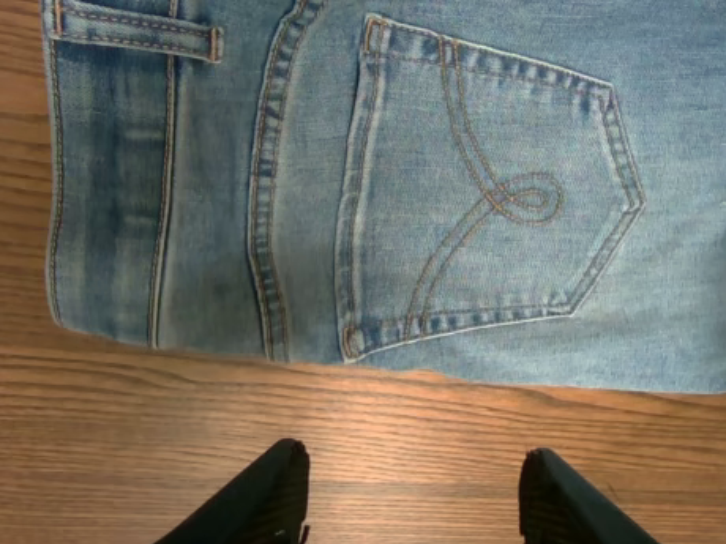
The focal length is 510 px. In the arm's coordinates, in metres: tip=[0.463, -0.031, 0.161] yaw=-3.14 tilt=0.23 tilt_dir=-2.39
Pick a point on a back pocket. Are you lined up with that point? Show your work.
Back pocket: pixel (488, 188)
Going straight down, the gripper lands at: (362, 262)
Error right in the image ≈ 0.059 m
Error up in the image ≈ 0.033 m
Image right, in the arm's axes = (cos(yaw), sin(yaw)) = (cos(-3.14), sin(-3.14)) = (-1.000, -0.002)
Image up, in the arm's axes = (-sin(yaw), cos(yaw)) = (0.002, -1.000)
Move = error right × image right + error up × image up = 0.059 × (-1.000, -0.002) + 0.033 × (0.002, -1.000) = (-0.059, -0.033) m
New position = tip + move = (0.463, -0.031) + (-0.059, -0.033) = (0.404, -0.064) m
Length of the move = √((-0.059)² + (-0.033)²) = 0.068 m
Lined up (within 0.02 m)? 0.068 ≥ 0.02, so no
